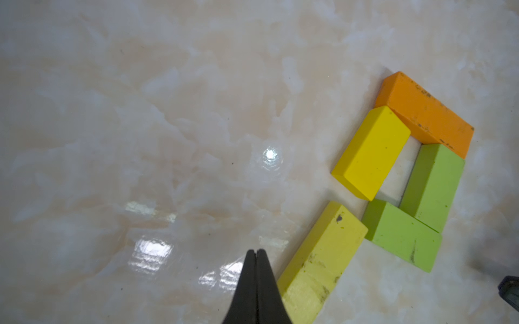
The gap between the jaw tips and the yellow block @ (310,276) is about 47 millimeters.
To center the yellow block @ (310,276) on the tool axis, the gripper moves 35 millimeters right and 29 millimeters down.
